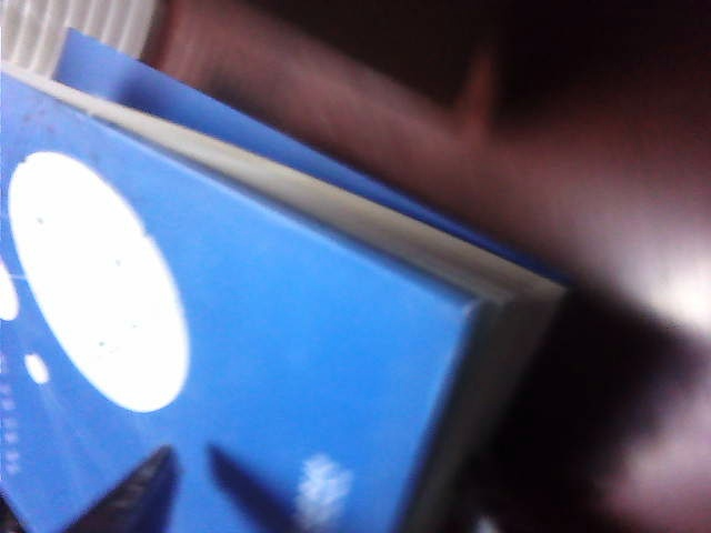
**Question:** How far from the camera would you say the point at 367,149 is?
**Answer:** 163 mm

**Question:** How far is the point at 543,416 from where the picture was taken?
**Answer:** 110 mm

**Question:** How far off is the point at 162,479 from whoever took this picture?
**Answer:** 97 mm

**Question:** In this image, is the point at 540,484 over 300 mm away from the camera? Yes or no?
**Answer:** No

